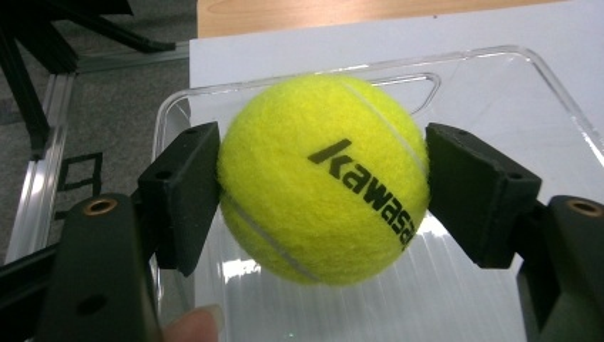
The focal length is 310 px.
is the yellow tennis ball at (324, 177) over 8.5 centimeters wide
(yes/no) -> no
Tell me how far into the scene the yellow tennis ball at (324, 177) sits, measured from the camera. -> 2.6 inches
